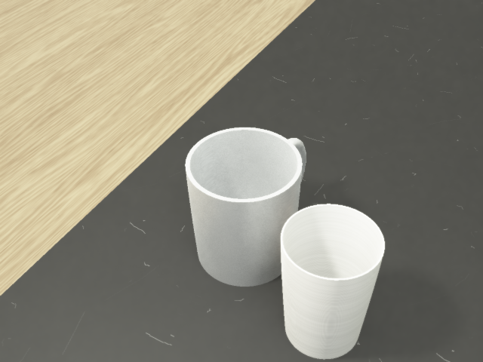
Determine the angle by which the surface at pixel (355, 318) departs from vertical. roughly 4 deg
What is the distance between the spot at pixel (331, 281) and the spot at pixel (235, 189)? roughly 186 mm
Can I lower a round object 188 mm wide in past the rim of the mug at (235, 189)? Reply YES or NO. NO
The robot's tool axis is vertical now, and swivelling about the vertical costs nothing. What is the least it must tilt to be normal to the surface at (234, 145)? roughly 89 deg
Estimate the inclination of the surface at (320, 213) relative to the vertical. roughly 2 deg
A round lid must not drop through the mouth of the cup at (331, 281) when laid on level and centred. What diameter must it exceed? roughly 70 mm
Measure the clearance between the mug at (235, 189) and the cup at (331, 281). roughly 23 mm
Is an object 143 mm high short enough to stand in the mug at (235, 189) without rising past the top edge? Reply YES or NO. NO
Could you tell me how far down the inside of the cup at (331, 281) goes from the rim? roughly 100 mm
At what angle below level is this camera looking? roughly 42 deg
